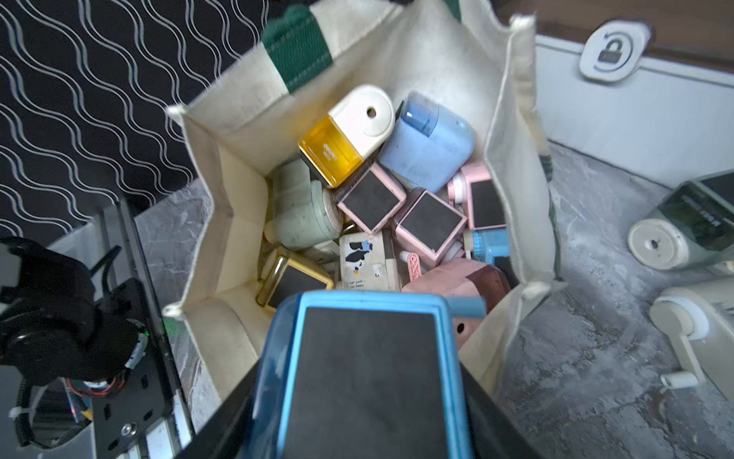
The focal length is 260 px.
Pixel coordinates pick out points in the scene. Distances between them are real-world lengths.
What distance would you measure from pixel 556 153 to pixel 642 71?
0.119 meters

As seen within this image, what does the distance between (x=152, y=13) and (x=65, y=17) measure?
0.332ft

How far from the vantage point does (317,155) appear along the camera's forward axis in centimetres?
22.4

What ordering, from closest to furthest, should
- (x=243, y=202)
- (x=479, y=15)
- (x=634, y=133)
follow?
1. (x=479, y=15)
2. (x=243, y=202)
3. (x=634, y=133)

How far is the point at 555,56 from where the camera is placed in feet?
1.089

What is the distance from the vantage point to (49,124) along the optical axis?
36.9cm

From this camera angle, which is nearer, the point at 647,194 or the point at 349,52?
the point at 349,52

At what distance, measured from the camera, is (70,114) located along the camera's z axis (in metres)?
0.378

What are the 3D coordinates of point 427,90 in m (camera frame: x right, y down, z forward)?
(0.057, -0.123, 0.250)

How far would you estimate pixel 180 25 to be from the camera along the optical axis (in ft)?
1.344

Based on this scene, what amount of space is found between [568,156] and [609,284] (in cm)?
18.9

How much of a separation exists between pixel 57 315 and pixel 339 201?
10.03 inches

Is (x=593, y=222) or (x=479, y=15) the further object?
(x=593, y=222)

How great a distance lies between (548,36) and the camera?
0.325 meters

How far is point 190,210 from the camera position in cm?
43.0

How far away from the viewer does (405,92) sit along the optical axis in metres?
0.249

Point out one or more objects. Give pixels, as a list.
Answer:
- blue sharpener (366, 372)

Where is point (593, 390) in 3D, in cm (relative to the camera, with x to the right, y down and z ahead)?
(20.1, 13.3, 24.2)
